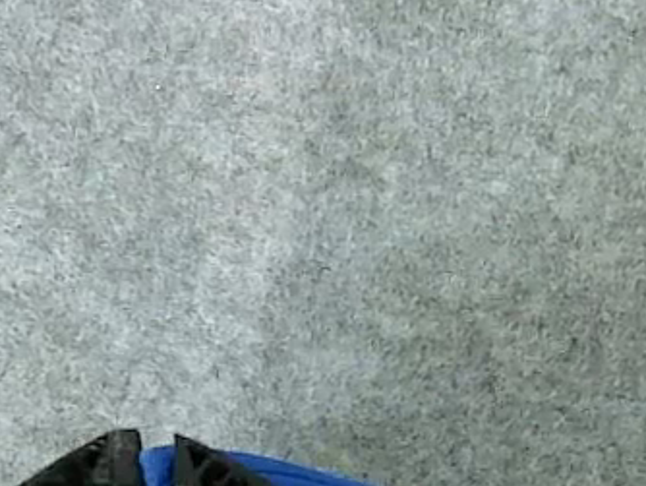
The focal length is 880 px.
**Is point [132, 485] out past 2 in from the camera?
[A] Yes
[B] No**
A

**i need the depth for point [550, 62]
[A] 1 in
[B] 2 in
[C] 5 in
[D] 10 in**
D

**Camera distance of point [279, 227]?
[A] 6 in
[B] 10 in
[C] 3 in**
B

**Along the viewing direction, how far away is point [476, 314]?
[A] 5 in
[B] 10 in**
B

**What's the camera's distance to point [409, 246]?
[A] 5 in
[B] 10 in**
B

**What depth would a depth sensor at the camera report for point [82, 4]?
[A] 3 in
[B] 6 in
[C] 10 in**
C

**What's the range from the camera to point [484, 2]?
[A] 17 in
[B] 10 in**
B

